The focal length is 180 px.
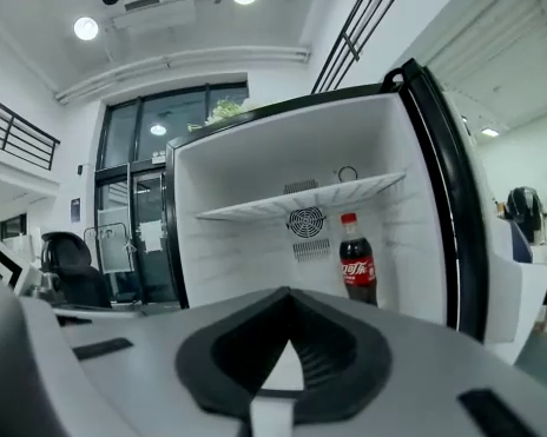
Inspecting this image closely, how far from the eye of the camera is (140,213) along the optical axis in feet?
10.146

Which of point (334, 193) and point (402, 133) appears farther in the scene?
point (334, 193)

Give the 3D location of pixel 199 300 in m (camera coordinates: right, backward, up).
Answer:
(-0.125, -0.282, -0.139)

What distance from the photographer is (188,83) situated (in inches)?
126.60

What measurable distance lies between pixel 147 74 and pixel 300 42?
3.464 meters

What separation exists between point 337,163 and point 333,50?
3180mm

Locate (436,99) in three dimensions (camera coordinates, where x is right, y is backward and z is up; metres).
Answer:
(0.201, -0.140, 0.147)

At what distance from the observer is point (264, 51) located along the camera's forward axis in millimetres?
2934

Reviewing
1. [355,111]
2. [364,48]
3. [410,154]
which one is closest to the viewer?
[410,154]

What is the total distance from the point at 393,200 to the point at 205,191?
35.9cm

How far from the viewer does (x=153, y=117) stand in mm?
3260

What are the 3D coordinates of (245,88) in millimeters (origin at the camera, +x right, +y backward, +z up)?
(-704, -3519, 2955)

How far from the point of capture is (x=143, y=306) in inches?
112.30

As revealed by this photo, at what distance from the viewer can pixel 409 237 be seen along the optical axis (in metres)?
0.247

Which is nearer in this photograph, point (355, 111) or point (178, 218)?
point (355, 111)

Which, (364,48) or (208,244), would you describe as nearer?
(208,244)

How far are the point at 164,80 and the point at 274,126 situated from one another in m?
4.616

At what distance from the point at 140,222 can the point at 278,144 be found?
12.434 ft

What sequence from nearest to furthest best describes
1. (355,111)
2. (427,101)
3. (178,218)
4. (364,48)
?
(427,101)
(355,111)
(178,218)
(364,48)

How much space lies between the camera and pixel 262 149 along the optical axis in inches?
11.97

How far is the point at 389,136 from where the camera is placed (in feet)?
0.776

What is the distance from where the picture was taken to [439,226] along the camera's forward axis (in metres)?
0.176

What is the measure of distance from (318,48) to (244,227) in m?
4.088
